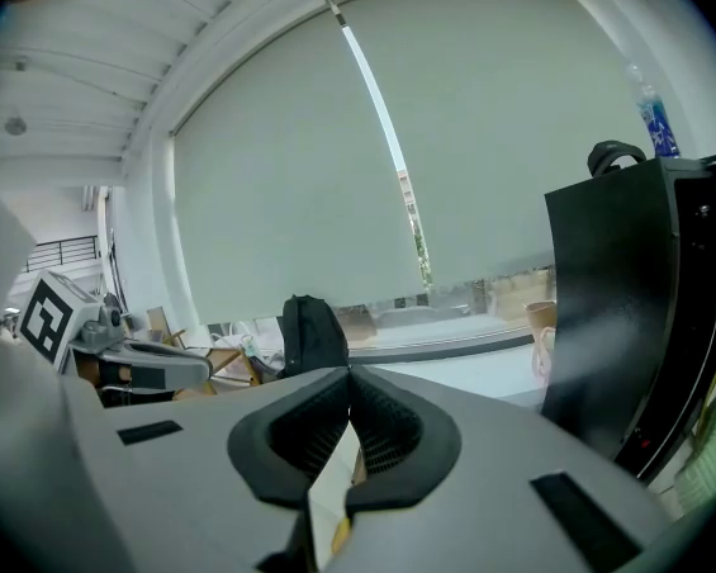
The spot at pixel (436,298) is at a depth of 116 centimetres.
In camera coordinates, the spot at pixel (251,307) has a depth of 109 centimetres.
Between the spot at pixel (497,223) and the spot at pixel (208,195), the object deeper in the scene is the spot at pixel (208,195).
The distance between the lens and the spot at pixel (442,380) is 76 centimetres.
